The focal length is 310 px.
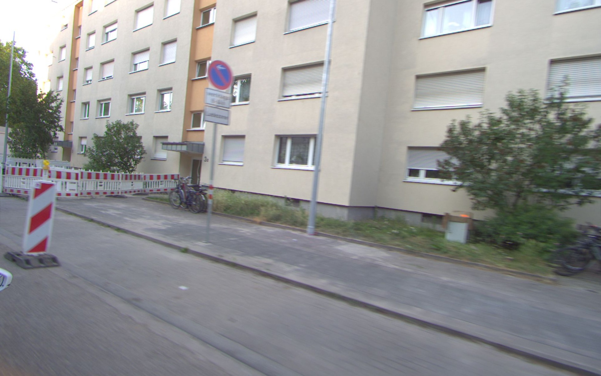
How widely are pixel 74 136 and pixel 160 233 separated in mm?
25874

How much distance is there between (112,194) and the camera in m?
13.2

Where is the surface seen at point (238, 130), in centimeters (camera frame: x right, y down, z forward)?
(-302, -300, 1467)

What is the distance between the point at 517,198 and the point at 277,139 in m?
8.98

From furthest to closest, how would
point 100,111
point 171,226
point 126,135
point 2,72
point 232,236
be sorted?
point 2,72 → point 100,111 → point 126,135 → point 171,226 → point 232,236

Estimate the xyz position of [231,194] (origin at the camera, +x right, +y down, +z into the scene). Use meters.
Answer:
(-2.86, -0.08, 12.63)

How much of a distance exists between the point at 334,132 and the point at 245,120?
488cm

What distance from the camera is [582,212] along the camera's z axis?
940 cm

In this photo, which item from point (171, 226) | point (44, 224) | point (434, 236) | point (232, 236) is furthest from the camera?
point (434, 236)

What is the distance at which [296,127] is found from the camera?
12.6 metres

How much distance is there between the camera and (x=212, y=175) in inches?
618

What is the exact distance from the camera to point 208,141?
16.0 m

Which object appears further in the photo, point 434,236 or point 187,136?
point 187,136

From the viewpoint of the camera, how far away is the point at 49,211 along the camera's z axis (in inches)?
184

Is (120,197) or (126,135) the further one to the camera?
(126,135)

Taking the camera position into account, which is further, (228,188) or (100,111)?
(100,111)

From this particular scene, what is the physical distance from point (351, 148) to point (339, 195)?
166 centimetres

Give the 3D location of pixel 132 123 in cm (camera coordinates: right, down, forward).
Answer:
(-971, -400, 1770)

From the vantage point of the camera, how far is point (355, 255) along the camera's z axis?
6973 mm

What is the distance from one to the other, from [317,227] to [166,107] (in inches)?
579

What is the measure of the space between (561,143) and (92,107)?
2920 cm

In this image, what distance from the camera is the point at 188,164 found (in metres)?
17.9

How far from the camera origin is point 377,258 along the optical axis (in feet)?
22.3
